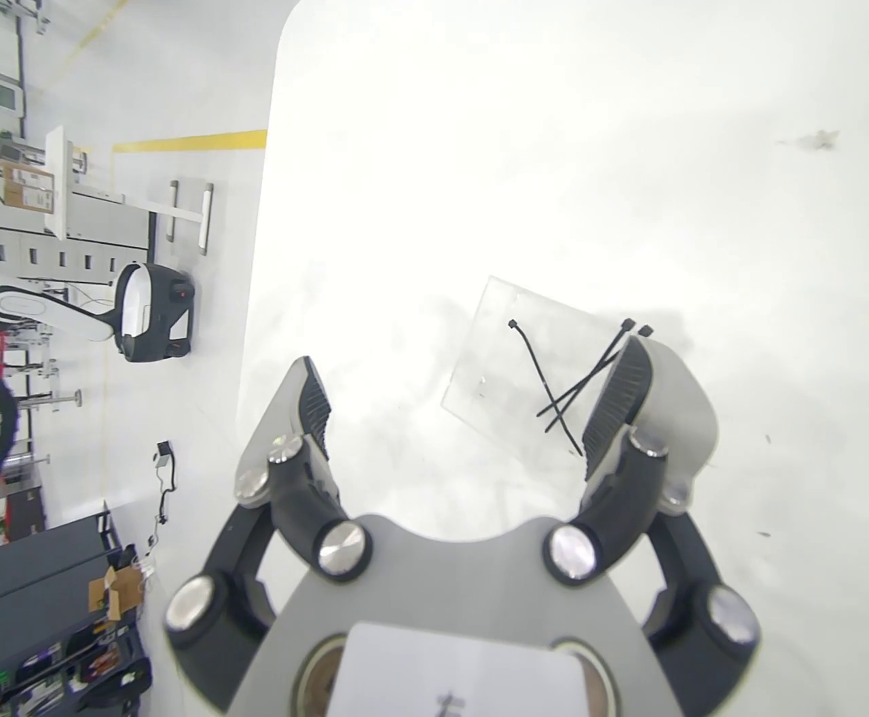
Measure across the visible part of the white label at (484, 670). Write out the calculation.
Physical size ~ 3.8 cm
Edges: (338, 670), (601, 670)
Size in the image = 601 - 338 = 263 px
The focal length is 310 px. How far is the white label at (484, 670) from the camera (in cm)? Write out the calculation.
Depth = focal length * physical size / size in the image = 310 * 3.8 / 263 = 4.5 cm
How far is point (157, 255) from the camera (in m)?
2.535
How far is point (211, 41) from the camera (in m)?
2.004
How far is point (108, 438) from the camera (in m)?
3.273
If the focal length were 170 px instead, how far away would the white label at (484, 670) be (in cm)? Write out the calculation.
Depth = focal length * physical size / size in the image = 170 * 3.8 / 263 = 2.5 cm
